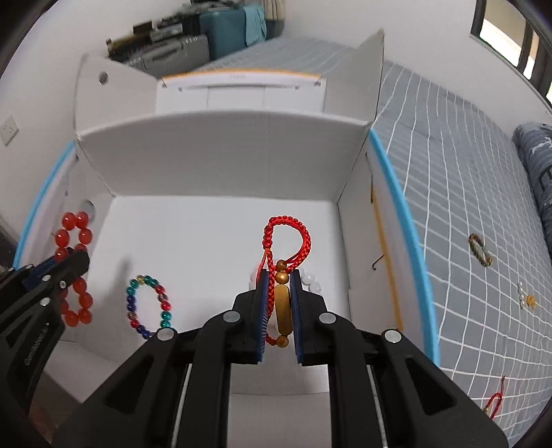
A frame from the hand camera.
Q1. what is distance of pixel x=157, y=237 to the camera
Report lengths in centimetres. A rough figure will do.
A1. 22 cm

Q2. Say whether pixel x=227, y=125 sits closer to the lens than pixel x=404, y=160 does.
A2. Yes

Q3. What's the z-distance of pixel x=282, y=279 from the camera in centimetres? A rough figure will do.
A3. 11 cm

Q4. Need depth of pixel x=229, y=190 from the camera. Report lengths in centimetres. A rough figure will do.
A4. 25 cm

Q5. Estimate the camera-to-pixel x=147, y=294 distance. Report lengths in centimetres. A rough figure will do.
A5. 18 cm

